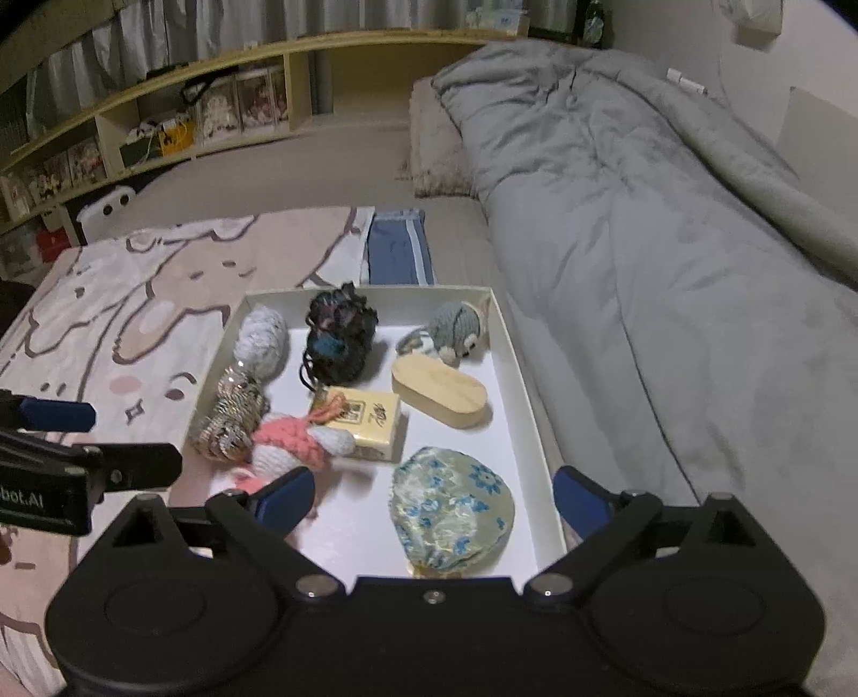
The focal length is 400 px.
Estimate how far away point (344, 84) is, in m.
1.040
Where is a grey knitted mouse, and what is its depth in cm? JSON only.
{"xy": [454, 327], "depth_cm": 37.9}
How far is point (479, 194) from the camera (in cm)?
60.3
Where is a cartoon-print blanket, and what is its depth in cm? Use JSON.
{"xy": [120, 330], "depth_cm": 41.3}
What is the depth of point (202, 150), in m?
0.926
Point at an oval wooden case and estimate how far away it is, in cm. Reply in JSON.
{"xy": [454, 398], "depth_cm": 33.8}
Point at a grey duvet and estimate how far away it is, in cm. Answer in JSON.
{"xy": [683, 301], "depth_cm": 27.8}
